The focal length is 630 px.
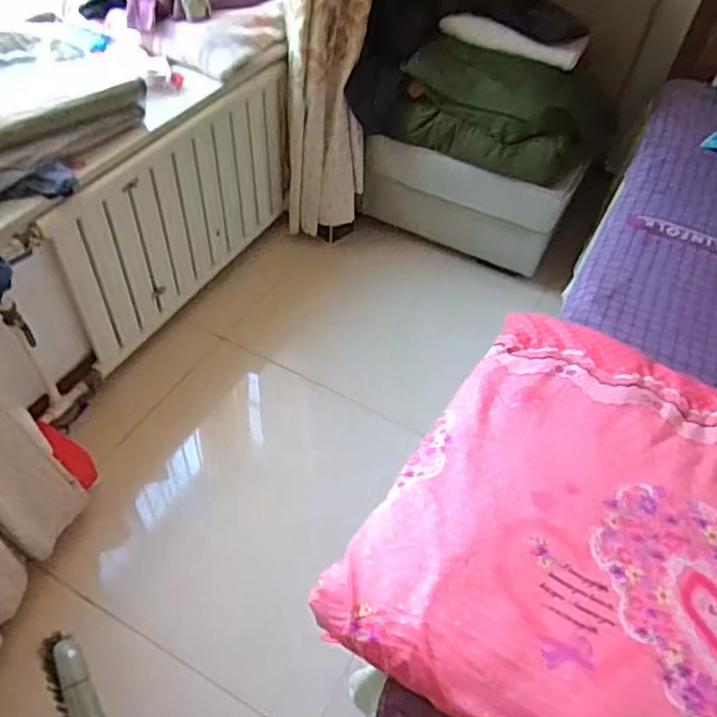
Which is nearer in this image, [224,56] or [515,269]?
[224,56]

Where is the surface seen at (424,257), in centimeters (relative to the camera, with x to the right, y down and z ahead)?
(23.0, -35.2, 221.3)

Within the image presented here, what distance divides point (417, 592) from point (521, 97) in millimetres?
1391

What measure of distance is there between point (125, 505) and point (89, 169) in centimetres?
91.9

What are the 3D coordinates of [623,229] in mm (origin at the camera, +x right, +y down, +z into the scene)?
(643, -312, 1542)

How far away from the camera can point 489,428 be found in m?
1.01

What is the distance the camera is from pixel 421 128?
1862 millimetres

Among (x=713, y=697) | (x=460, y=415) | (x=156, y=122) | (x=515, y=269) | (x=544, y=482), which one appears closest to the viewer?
(x=713, y=697)

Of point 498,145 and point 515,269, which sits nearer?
point 498,145

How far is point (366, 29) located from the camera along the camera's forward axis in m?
1.74

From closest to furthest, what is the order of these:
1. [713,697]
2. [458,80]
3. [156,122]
[713,697], [156,122], [458,80]

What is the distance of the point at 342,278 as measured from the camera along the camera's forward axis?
2217 millimetres

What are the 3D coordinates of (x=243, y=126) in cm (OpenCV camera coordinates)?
(-32.8, -66.0, 180.6)

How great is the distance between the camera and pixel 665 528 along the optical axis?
885 millimetres

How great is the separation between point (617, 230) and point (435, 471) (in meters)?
0.92

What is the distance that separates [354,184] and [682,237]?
0.97 meters

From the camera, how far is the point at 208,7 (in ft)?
5.48

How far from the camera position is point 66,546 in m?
1.47

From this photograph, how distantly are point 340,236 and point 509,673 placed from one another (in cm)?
163.9

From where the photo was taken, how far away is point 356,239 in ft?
7.20

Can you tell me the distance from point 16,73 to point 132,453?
0.99 metres

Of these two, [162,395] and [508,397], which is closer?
[508,397]

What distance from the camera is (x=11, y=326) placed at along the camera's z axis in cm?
136.2
